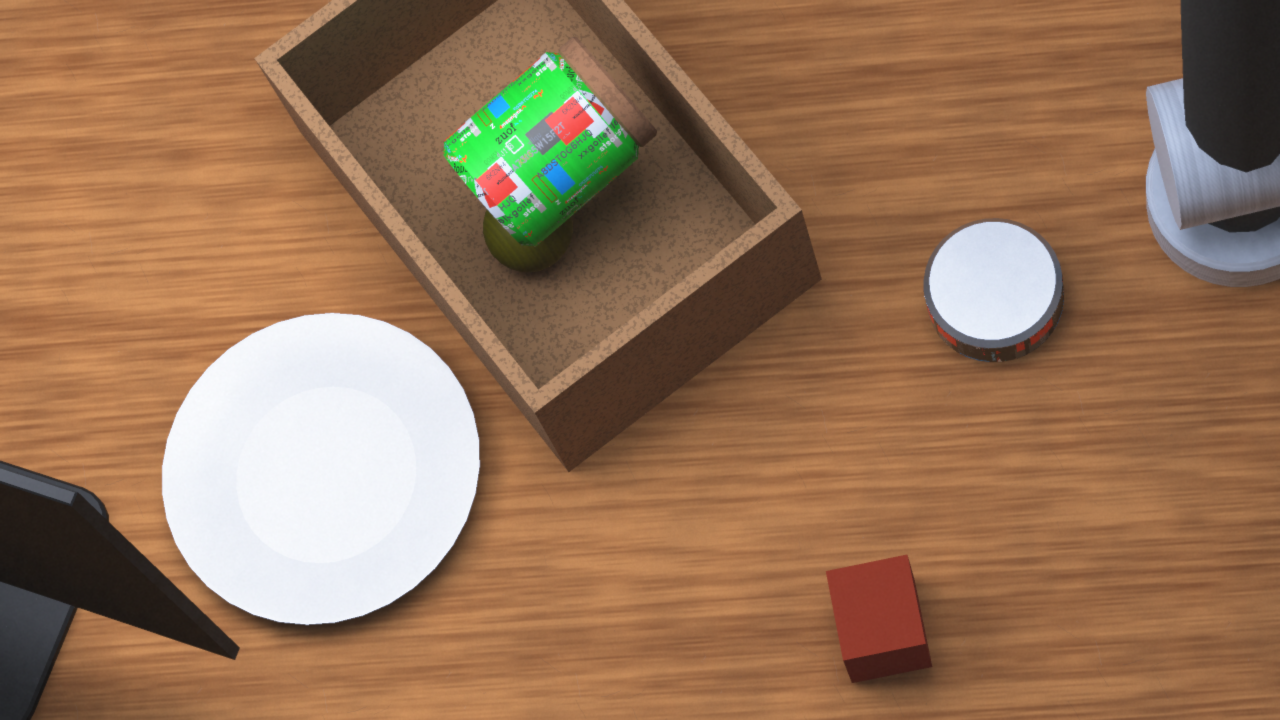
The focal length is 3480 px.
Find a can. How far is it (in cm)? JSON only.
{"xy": [994, 290], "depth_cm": 212.7}
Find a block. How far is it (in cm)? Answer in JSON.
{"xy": [878, 619], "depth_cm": 204.9}
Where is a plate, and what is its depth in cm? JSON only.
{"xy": [320, 468], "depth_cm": 218.9}
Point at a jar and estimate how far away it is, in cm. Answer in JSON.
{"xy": [548, 142], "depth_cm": 208.1}
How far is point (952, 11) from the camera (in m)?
2.23
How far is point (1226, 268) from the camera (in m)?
2.11
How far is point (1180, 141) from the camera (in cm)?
202.4
